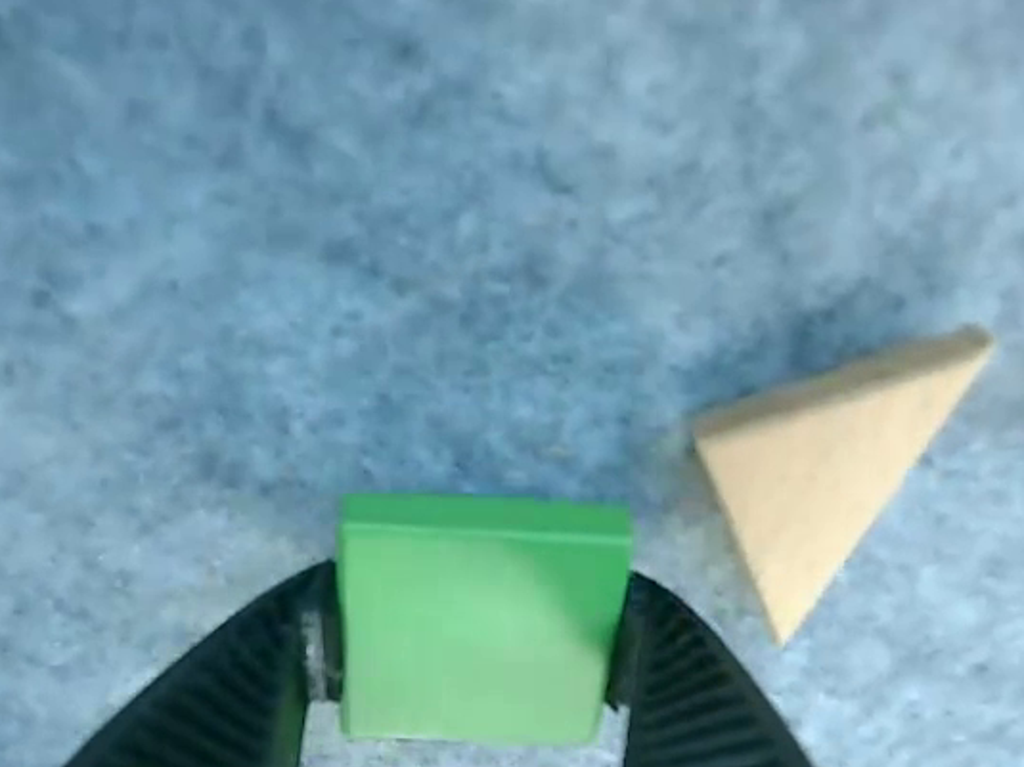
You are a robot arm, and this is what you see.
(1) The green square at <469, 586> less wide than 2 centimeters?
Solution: no
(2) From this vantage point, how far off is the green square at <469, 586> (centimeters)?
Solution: 10.7 centimeters
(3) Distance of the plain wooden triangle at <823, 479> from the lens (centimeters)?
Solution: 10.9 centimeters
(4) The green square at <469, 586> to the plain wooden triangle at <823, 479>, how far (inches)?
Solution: 1.8 inches
